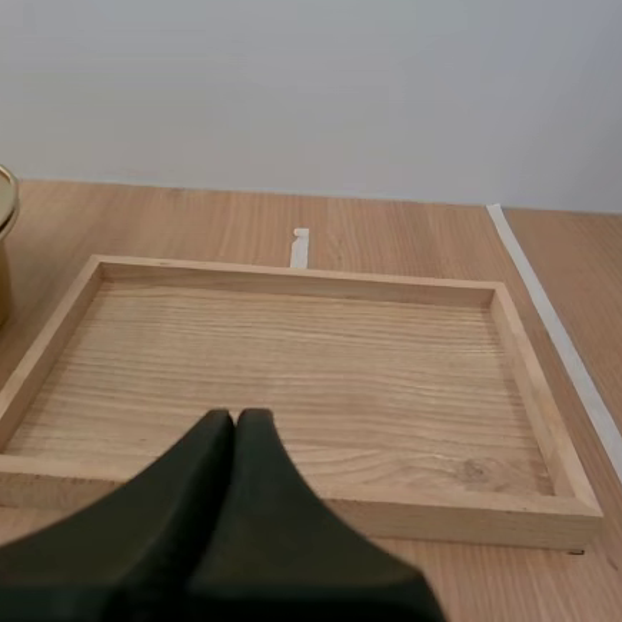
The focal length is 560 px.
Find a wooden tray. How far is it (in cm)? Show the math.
Position in the image: (403, 386)
Opposite edges: (10, 380), (561, 417)
Size in the image = √((561 − 10)² + (417 − 380)²) = 552 px
Physical size ≈ 25.8 cm
Distance = focal length × physical size / size in the image = 560 × 25.8 / 552 = 26.2 cm
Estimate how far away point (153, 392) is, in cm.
27.7
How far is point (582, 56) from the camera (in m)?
0.403
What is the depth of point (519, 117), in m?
0.433
